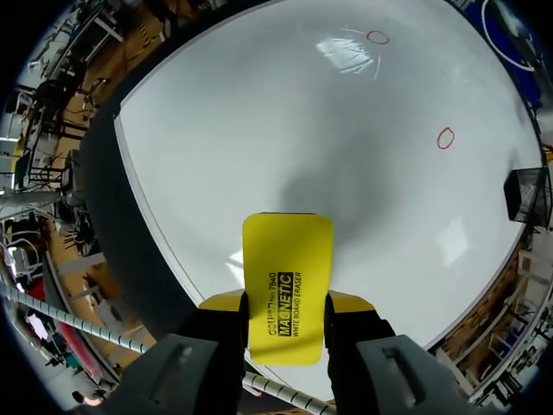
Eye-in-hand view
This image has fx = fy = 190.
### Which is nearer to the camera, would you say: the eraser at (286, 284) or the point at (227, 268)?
the eraser at (286, 284)

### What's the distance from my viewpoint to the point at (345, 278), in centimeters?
17.4 cm

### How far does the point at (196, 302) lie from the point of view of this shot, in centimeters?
19.5 cm

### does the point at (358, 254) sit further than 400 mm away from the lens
no

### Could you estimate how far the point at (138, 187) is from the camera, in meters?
0.198 m

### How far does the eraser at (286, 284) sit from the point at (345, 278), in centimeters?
10.7 cm

